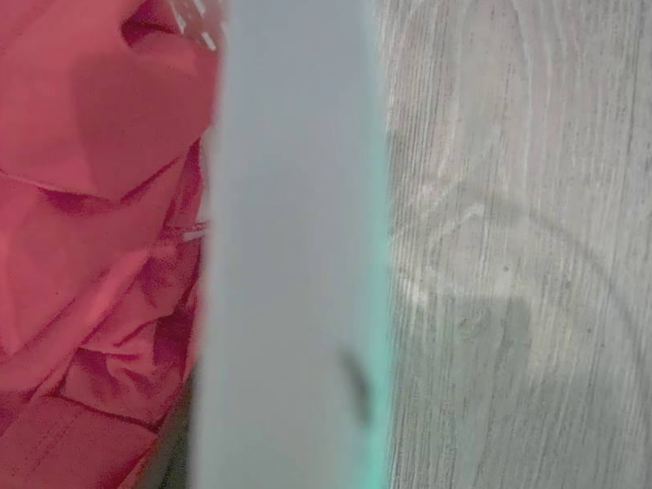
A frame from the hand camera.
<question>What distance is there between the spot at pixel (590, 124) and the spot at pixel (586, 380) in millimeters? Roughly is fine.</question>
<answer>122</answer>
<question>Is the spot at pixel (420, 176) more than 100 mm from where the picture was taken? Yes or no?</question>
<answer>yes</answer>
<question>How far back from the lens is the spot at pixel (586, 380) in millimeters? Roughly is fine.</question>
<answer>212</answer>
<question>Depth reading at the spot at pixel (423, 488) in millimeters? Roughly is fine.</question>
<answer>208</answer>
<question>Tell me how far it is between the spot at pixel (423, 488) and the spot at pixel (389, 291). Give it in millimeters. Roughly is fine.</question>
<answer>101</answer>
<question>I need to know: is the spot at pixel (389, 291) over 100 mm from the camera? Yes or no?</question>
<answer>yes</answer>
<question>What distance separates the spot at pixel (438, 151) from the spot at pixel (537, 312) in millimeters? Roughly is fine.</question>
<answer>91</answer>
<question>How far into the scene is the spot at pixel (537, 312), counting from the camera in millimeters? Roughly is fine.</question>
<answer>210</answer>
